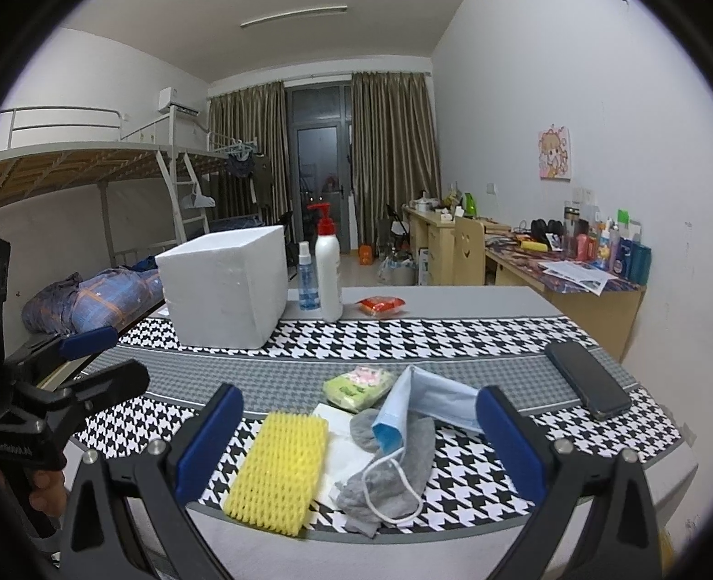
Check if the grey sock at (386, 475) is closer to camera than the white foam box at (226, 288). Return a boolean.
true

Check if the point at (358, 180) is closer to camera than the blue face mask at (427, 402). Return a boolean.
false

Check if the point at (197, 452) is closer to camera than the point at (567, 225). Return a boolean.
true

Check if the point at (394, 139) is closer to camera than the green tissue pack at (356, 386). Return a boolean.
false

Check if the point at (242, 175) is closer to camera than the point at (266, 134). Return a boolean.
true

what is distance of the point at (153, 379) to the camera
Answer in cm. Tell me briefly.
Its depth is about 32.0 centimetres.

